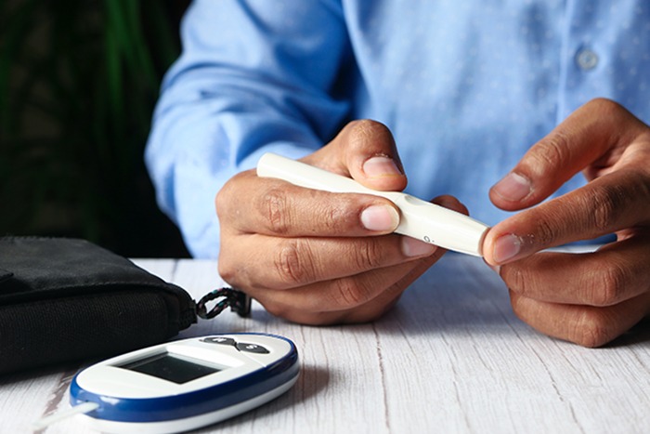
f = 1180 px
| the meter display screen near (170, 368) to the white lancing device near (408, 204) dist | 123 millimeters. |
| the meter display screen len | 38 millimeters. |
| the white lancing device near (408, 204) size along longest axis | 98 millimeters. |
